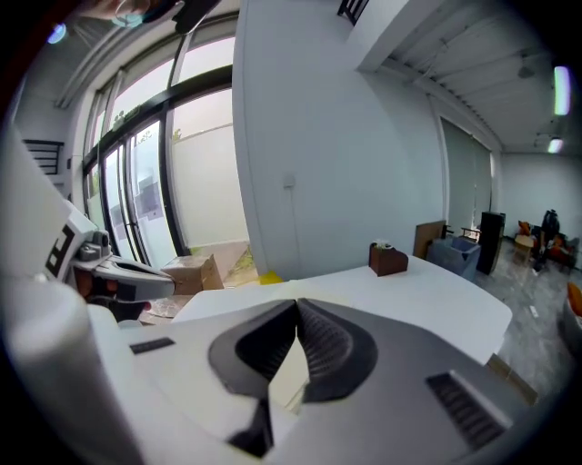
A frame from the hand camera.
Now determine: the point at (x=407, y=267) or the point at (x=253, y=247), which is farther from the camera?
point at (x=253, y=247)
How far away does the point at (x=186, y=146) sit from the point where this was shot? (in metres) Number only.
1.113
How far away does the point at (x=234, y=262) sit from the point where this was shot? (in metres) Number only.
1.422
Pick the farther one: the point at (x=416, y=223) or the point at (x=374, y=249).
point at (x=416, y=223)
What's the distance to the point at (x=359, y=133) from the camera position? (in metres) Number only.
0.968
I'm wondering how far the point at (x=253, y=247) is from the point at (x=234, y=262). (in metres) Number only.
0.530
How long would a straight line from the point at (x=407, y=267) to the point at (x=186, y=146) be? (in metres) Number only.
2.106
